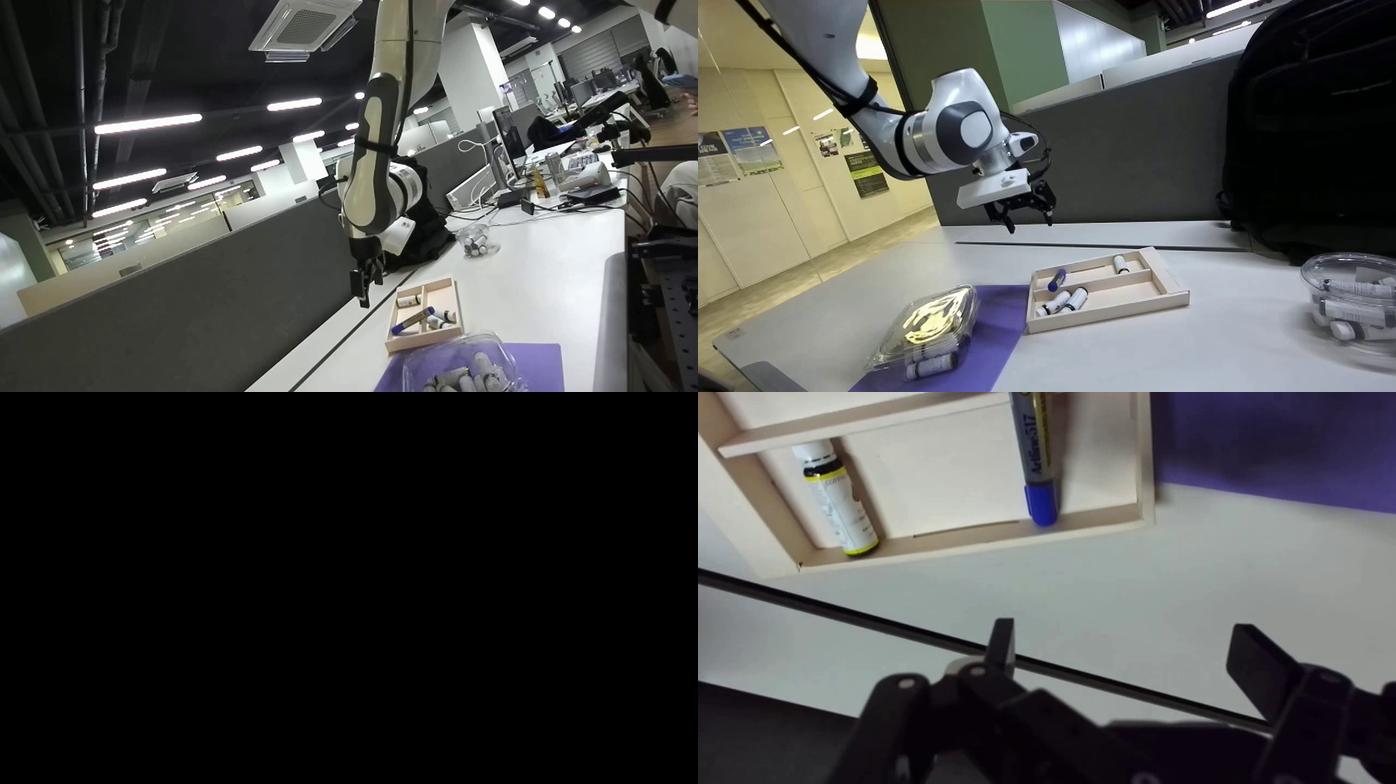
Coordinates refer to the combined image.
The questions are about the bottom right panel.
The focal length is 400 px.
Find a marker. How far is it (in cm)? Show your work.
Location: (1034, 451)
Edges: (1020, 461), (1051, 456)
Size in the image = sqrt((1051 - 1020)**2 + (461 - 456)**2) = 31 px
True size ~ 1.8 cm
Depth = focal length * true size / size in the image = 400 * 1.8 / 31 = 23.2 cm
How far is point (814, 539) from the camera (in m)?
0.30
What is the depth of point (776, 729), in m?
0.44
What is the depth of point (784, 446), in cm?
23.2
